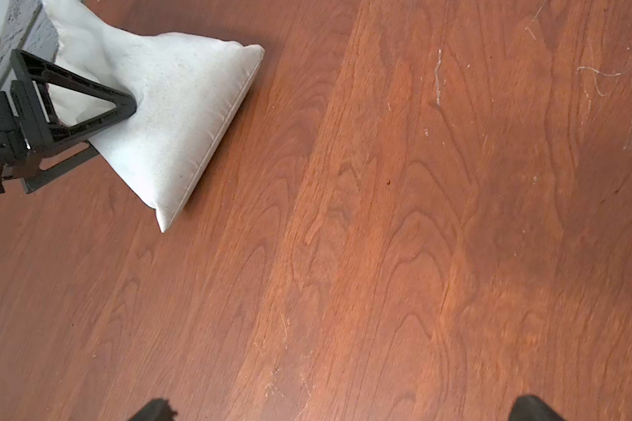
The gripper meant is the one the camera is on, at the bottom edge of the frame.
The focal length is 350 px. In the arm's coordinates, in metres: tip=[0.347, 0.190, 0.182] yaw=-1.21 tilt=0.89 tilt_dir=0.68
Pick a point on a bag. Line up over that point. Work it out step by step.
Bag: at (180, 98)
Where the gripper would land: (434, 386)
Offset right in the picture ≈ -0.199 m
Offset up in the picture ≈ 0.220 m
Picture right, in the arm's axes = (cos(yaw), sin(yaw)) = (cos(-1.21), sin(-1.21)) = (0.353, -0.936)
Picture up, in the arm's axes = (-sin(yaw), cos(yaw)) = (0.936, 0.353)
Move = offset right × picture right + offset up × picture up = -0.199 × (0.353, -0.936) + 0.220 × (0.936, 0.353) = (0.136, 0.264) m
Target = tip + move = (0.347, 0.190) + (0.136, 0.264) = (0.483, 0.454) m
Length of the move = √(0.136² + 0.264²) = 0.297 m
Lined up to begin with (within 0.02 m)? 0.297 ≥ 0.02, so no
